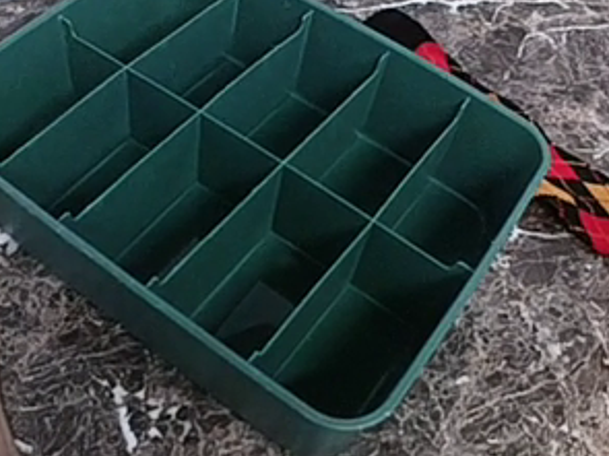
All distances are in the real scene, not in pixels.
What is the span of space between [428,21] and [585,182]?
20.0 cm

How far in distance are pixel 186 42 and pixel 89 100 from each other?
90mm

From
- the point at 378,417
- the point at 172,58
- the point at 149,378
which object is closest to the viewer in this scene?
the point at 378,417

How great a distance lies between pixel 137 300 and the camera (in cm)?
32.1

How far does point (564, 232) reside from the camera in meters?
0.484

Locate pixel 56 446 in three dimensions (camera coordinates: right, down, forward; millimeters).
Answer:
(-131, 115, 346)

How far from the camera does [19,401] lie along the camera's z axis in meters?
0.357

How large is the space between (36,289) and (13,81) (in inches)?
5.26

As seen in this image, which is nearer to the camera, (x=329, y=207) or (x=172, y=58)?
(x=329, y=207)

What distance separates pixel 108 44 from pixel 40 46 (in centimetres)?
6.3

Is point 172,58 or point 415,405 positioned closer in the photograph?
point 415,405

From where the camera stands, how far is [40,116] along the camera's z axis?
0.455 meters

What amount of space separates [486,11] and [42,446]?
52.4cm

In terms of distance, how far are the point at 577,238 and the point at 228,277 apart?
0.818 feet

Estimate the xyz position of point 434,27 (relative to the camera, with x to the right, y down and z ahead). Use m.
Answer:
(0.113, -0.175, 0.596)

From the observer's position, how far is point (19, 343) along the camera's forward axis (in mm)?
377

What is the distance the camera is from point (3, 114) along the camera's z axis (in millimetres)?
423

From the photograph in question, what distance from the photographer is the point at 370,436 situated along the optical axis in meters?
0.378

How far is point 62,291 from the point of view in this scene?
1.312 ft

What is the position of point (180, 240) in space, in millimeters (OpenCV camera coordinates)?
(-76, 7, 431)

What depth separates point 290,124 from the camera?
19.50 inches

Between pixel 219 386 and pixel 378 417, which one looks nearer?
pixel 378 417

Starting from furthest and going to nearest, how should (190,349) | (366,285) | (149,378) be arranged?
(366,285) > (149,378) > (190,349)
